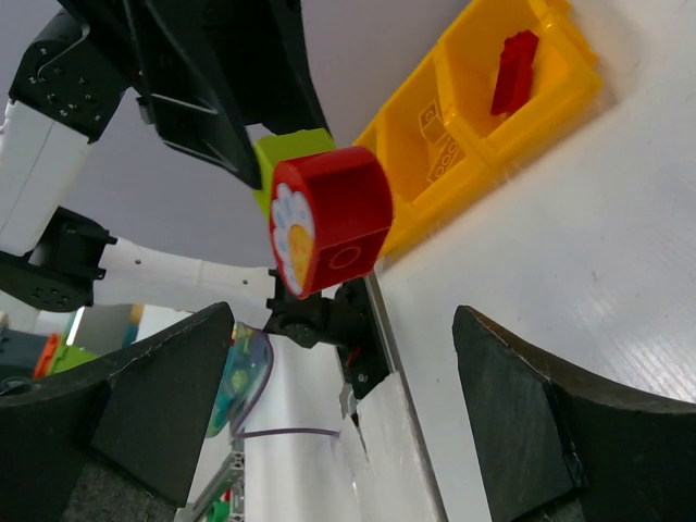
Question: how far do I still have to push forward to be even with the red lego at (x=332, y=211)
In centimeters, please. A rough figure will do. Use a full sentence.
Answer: Projected onto the approach axis, the distance from the fingertips to the red lego at (x=332, y=211) comes to 2 cm.

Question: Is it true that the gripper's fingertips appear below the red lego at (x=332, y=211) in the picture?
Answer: Yes.

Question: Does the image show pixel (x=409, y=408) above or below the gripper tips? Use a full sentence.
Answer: Pixel (x=409, y=408) appears below the gripper tips in the image.

